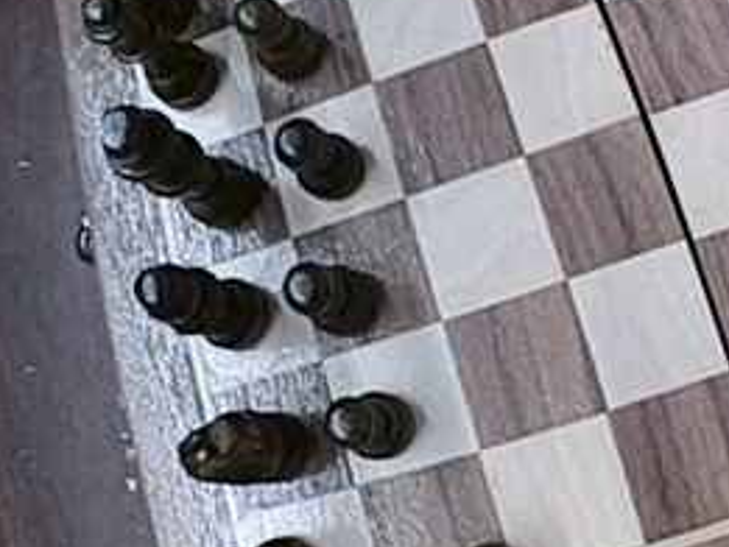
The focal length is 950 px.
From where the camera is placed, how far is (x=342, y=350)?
0.723 feet

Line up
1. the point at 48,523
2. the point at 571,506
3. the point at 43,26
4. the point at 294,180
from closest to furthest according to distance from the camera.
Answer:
the point at 571,506 → the point at 294,180 → the point at 48,523 → the point at 43,26

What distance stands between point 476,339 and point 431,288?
16 mm

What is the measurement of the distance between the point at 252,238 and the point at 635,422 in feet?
0.331

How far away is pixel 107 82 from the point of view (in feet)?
0.830

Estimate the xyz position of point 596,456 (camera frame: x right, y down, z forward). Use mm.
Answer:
(50, 40, 199)

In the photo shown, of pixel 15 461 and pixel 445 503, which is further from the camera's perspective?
pixel 15 461

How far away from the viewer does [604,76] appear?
0.695 feet

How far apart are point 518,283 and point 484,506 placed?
0.165ft

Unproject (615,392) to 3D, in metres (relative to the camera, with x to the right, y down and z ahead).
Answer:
(0.054, 0.026, 0.200)

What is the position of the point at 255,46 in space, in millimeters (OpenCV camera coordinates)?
(-28, -57, 233)

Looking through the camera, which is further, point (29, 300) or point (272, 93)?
point (29, 300)

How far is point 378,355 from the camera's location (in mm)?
217

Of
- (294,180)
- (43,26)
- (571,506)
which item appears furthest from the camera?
(43,26)

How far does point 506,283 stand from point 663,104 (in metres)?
0.055

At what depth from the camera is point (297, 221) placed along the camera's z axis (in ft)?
0.751

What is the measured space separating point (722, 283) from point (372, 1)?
11.0cm

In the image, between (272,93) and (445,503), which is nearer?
(445,503)

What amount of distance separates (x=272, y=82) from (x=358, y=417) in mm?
93

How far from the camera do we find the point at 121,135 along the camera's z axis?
7.26 inches

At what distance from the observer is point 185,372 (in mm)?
232

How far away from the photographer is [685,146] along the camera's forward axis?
0.204 meters

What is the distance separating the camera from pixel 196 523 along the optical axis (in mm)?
225
